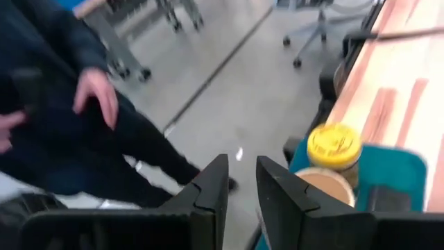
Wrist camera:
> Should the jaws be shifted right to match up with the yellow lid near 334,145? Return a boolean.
True
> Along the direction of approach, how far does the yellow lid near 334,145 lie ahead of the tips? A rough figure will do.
11 centimeters from the fingertips.
